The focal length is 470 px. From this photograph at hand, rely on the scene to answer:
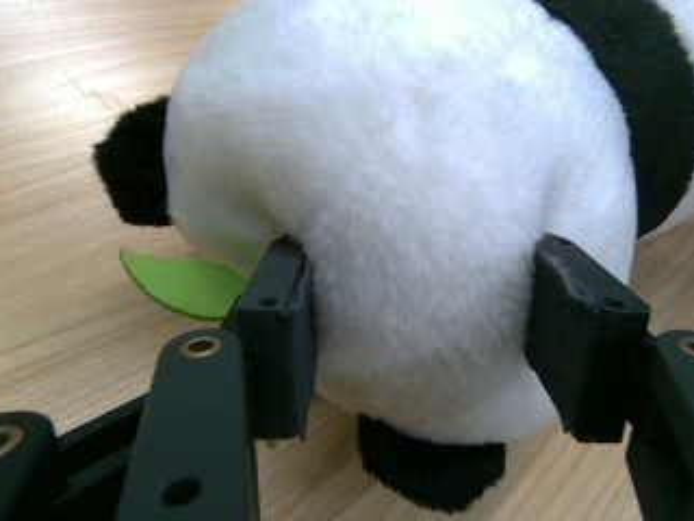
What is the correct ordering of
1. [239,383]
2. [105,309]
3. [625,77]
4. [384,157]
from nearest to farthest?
[239,383] < [384,157] < [625,77] < [105,309]

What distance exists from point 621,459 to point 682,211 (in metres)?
0.091

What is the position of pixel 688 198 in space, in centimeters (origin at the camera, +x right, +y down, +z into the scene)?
(11.0, -2.0, 14.5)

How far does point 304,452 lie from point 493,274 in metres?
0.093

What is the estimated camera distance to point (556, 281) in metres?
0.078

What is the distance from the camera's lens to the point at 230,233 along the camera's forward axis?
0.107 m

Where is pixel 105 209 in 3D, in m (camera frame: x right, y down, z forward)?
(-0.092, -0.019, 0.183)

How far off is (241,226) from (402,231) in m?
0.039

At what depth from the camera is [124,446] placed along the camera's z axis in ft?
0.232

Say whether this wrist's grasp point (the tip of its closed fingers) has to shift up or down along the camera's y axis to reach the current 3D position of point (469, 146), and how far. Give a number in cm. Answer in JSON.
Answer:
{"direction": "up", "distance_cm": 2.3}

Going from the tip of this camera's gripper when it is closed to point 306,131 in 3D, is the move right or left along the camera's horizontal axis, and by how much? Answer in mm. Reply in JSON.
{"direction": "left", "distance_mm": 23}

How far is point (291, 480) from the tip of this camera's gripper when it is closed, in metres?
0.077

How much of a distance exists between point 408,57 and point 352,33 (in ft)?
0.039

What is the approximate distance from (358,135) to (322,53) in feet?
0.060

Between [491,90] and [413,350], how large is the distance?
5.1 cm

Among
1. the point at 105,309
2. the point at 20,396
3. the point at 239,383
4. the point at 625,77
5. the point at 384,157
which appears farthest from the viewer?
the point at 105,309

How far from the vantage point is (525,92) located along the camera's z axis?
0.293 feet

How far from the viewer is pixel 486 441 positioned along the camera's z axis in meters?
0.095

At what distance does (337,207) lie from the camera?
86 millimetres

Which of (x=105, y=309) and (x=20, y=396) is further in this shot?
(x=105, y=309)

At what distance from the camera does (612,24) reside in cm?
10.9

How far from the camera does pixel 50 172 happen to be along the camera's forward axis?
0.188 meters

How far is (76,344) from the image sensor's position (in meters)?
0.151

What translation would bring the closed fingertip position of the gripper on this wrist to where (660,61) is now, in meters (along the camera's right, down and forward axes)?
(0.062, -0.051, 0.000)

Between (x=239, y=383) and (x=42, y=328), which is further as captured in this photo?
(x=42, y=328)

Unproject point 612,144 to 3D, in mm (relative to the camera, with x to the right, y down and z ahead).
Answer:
(58, -25, 99)
